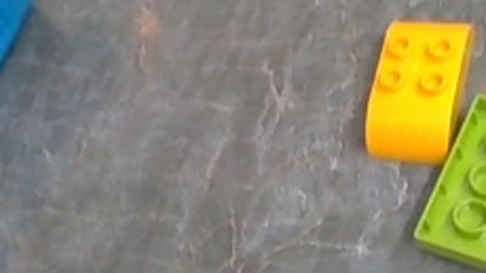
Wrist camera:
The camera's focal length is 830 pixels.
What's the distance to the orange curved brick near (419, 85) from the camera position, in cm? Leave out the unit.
32.1

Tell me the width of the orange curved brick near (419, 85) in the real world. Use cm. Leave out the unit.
3.2

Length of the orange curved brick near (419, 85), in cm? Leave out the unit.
5.9

